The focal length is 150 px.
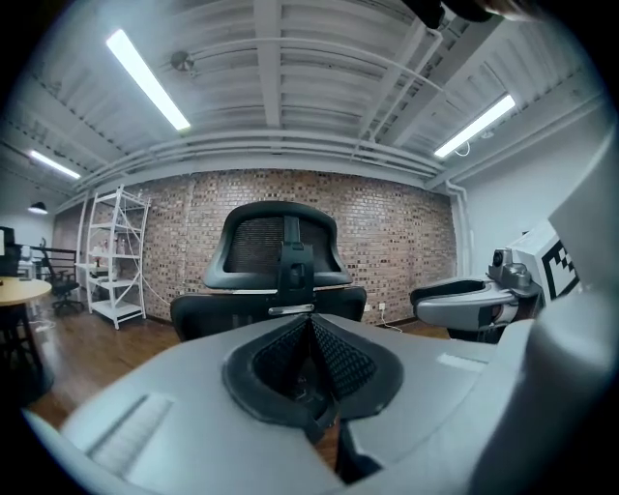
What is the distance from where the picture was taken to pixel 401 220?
2.218 meters

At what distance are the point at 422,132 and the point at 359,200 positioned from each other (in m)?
1.599

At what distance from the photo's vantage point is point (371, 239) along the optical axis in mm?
2105

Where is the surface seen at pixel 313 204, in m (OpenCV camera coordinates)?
(0.050, -0.584, 2.033)

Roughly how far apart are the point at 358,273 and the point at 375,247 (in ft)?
1.598

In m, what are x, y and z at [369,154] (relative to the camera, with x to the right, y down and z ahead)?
(0.859, -1.318, 1.819)

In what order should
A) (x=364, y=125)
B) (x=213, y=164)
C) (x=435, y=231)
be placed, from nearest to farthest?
(x=364, y=125) → (x=213, y=164) → (x=435, y=231)

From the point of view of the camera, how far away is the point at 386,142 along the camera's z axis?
73.90 inches

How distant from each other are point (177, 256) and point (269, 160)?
1.992 meters

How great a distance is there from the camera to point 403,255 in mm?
2162

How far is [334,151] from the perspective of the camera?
6.141 ft

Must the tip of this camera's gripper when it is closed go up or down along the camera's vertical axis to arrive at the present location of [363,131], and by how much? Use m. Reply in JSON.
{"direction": "up", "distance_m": 1.619}

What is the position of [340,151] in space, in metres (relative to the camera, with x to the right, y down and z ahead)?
(0.423, -1.306, 1.796)

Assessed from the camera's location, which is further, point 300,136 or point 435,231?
point 435,231

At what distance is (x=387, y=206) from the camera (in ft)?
7.232

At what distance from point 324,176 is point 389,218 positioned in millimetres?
1240

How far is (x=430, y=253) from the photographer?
7.389 ft

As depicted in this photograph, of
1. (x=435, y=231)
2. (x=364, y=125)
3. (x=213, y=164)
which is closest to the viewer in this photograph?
(x=364, y=125)

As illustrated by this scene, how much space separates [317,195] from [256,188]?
888mm

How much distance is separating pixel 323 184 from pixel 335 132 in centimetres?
88.7

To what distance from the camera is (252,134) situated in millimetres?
1490

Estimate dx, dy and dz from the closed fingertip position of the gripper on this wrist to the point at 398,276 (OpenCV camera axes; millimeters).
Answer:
(1417, 443, 2003)

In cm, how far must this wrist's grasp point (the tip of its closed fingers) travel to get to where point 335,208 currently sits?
207.9

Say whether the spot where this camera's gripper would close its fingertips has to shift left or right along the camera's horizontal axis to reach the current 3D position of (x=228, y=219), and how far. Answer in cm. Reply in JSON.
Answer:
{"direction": "left", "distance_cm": 19.8}

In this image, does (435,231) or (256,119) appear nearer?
(256,119)

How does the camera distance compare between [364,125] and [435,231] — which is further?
[435,231]

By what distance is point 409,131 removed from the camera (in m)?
1.464
